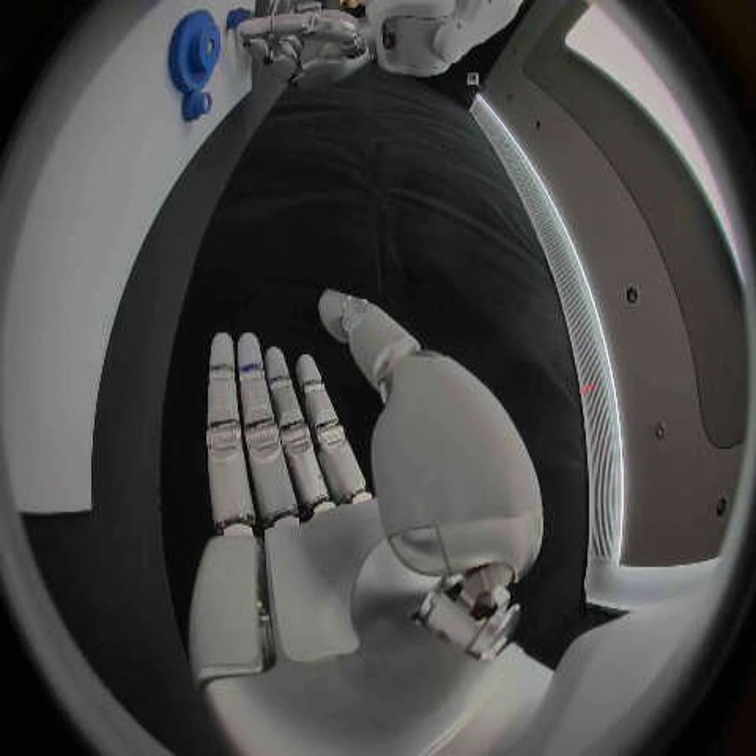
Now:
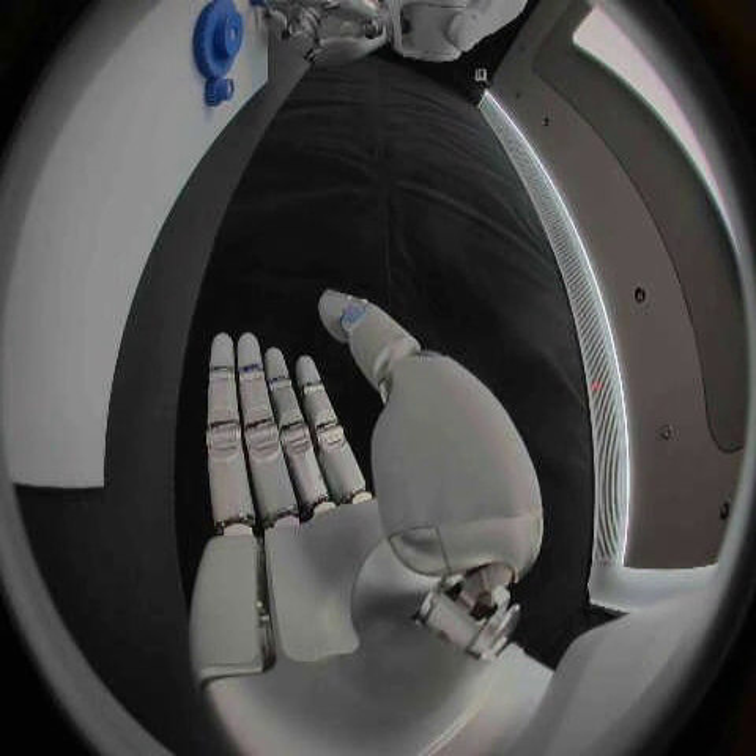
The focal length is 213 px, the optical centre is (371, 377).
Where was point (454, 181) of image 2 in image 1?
[444, 185]
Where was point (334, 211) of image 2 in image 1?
[324, 217]
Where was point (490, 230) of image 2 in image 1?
[481, 233]
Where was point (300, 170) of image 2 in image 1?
[289, 176]
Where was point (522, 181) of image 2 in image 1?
[512, 184]
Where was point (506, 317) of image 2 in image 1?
[498, 319]
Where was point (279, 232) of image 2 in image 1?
[269, 239]
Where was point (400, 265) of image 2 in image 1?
[391, 270]
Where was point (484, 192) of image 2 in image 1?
[474, 196]
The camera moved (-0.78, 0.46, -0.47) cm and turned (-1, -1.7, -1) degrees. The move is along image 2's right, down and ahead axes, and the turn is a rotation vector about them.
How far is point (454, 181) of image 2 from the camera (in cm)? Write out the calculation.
In image 1: (444, 185)
Lens distortion: too large to triangulate
Depth by eye ≈ 90.5 cm
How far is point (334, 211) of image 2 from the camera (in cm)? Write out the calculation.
In image 1: (324, 217)
Lens distortion: too large to triangulate
Depth by eye ≈ 66.9 cm
